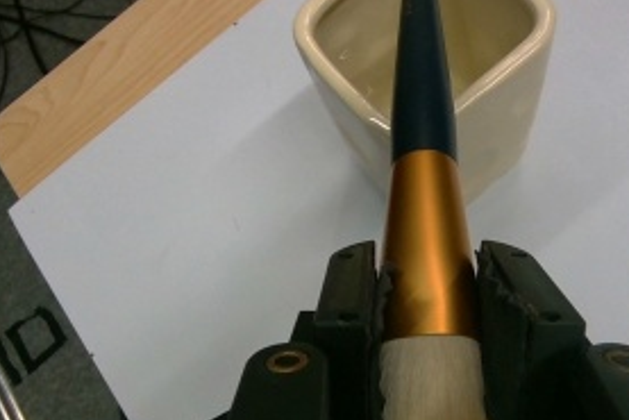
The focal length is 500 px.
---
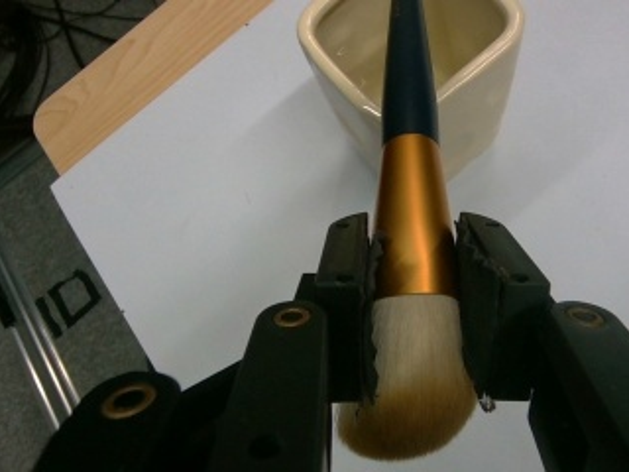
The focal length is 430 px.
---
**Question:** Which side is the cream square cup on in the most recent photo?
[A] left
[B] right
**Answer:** B

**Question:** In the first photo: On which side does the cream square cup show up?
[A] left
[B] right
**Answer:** B

